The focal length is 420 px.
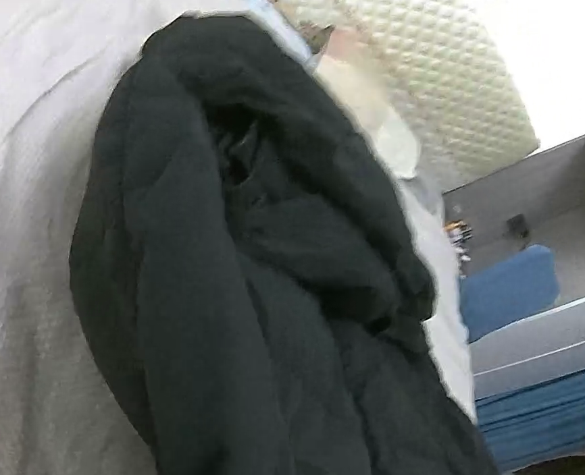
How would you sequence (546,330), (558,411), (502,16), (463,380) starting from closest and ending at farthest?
(463,380)
(502,16)
(546,330)
(558,411)

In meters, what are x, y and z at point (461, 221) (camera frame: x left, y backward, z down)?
(-0.707, -1.649, -0.090)

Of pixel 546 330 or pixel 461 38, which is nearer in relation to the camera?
pixel 461 38

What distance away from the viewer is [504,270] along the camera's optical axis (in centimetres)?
123.9

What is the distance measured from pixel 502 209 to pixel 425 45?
80.5cm

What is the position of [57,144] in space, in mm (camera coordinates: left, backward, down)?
(201, -317, -92)

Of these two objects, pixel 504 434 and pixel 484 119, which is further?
pixel 504 434

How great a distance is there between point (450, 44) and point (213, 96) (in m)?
1.099

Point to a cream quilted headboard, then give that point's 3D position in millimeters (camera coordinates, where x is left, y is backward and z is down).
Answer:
(407, 20), at (-351, -1102, -671)

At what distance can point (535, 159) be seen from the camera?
141.7cm

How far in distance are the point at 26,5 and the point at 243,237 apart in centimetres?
37.5

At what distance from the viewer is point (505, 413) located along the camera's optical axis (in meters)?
1.804

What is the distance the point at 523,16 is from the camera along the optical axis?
3.573ft

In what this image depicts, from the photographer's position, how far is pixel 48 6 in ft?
1.226

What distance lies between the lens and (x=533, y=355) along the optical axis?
1610mm

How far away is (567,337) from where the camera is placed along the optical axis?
58.93 inches

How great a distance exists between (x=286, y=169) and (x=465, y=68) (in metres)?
1.102

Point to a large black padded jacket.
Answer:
(257,270)

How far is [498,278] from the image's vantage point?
126.2 centimetres
